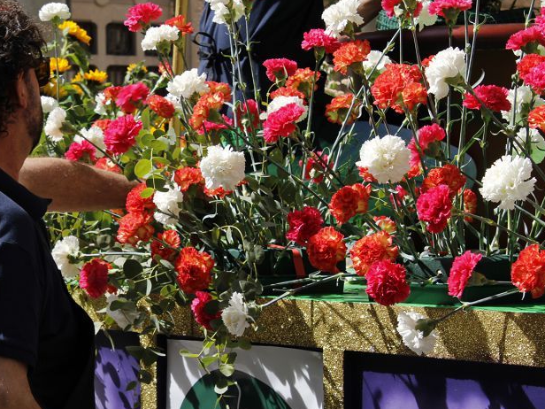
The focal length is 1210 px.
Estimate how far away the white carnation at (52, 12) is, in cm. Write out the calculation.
Opposite edges: (38, 12), (70, 11)
Physical size ≈ 9.6 cm
Size in pixels = √((70 − 38)² + (12 − 11)²) = 32 px
Distance = focal length × physical size ÷ size in pixels = 1210 × 9.6 ÷ 32 = 363.0 cm
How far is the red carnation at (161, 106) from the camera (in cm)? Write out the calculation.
Opposite edges: (149, 96), (173, 116)
Physical size ≈ 7.2 cm
Size in pixels = √((173 − 149)² + (116 − 96)²) = 31 px
Distance = focal length × physical size ÷ size in pixels = 1210 × 7.2 ÷ 31 = 281.0 cm
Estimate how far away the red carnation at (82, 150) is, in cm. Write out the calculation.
Opposite edges: (64, 154), (95, 154)
Physical size ≈ 7.5 cm
Size in pixels = 95 − 64 = 31 px
Distance = focal length × physical size ÷ size in pixels = 1210 × 7.5 ÷ 31 = 292.7 cm
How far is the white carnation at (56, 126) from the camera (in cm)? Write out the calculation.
Opposite edges: (59, 106), (53, 141)
Physical size ≈ 8.5 cm
Size in pixels = √((59 − 53)² + (141 − 106)²) = 36 px
Distance = focal length × physical size ÷ size in pixels = 1210 × 8.5 ÷ 36 = 285.7 cm
